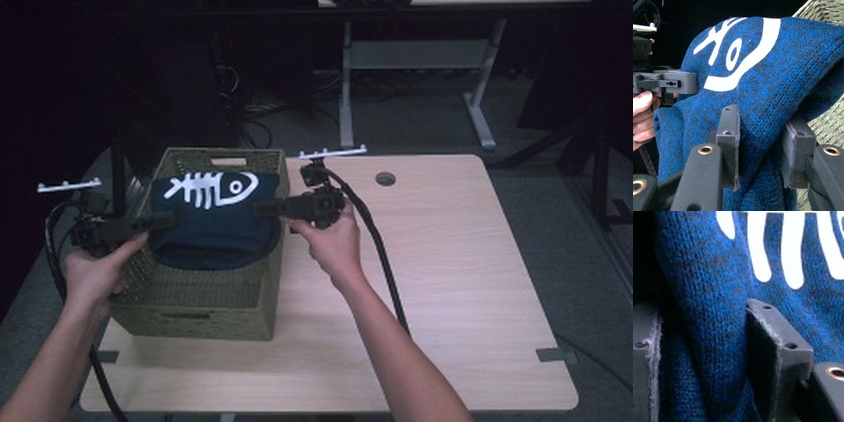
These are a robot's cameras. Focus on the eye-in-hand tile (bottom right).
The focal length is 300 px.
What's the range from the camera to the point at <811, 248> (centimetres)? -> 17.6
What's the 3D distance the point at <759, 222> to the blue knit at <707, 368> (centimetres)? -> 9.5
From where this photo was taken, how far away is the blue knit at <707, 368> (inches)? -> 3.5
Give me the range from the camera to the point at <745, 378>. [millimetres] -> 97
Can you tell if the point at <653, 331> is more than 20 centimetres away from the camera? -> no
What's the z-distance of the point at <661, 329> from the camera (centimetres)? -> 9.3
